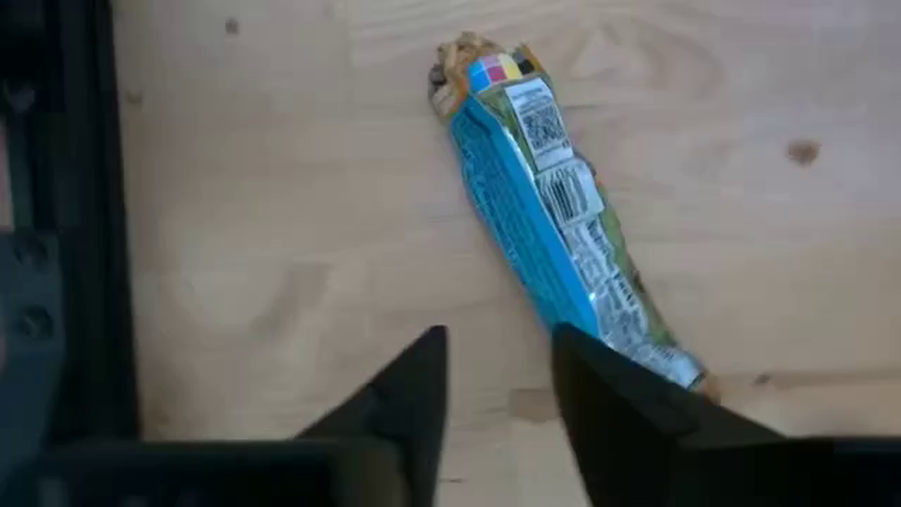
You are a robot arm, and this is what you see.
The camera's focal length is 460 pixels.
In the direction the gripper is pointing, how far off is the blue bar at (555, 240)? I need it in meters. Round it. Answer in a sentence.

Along the gripper's pointing direction, the blue bar at (555, 240) lies ahead of the fingertips by 0.03m.

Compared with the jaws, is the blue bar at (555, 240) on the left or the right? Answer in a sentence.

For alignment with the blue bar at (555, 240), the direction of travel is right.

